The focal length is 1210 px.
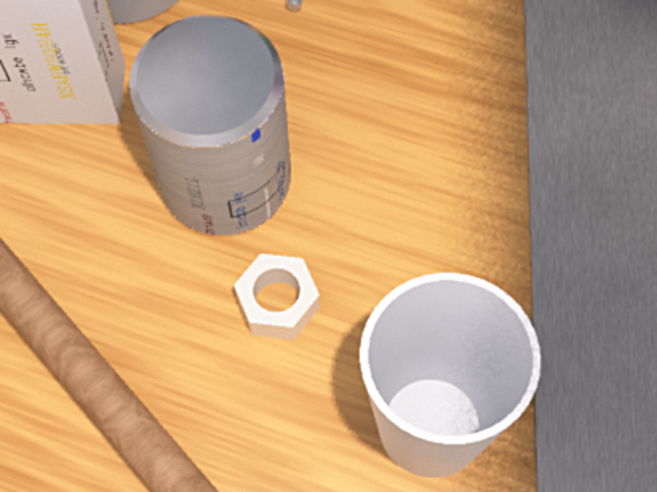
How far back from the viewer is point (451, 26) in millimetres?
715

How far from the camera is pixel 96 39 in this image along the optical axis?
622 mm

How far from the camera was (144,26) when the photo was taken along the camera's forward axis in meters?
0.717

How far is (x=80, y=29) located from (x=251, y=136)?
0.358 ft

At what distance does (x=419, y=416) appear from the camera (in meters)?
0.617

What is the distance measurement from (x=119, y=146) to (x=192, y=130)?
0.134m

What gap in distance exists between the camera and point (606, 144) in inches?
26.60

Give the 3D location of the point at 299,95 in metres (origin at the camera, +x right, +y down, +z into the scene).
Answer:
(-0.017, -0.087, 0.697)

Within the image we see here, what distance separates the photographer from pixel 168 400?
0.625m

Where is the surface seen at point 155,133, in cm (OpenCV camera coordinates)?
(-8.1, -5.3, 56.8)

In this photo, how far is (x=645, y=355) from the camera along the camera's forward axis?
0.627 m

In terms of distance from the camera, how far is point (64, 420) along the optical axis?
0.621 m

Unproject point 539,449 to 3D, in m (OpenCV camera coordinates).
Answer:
(0.105, 0.102, 0.607)

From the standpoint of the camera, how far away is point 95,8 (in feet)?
2.027
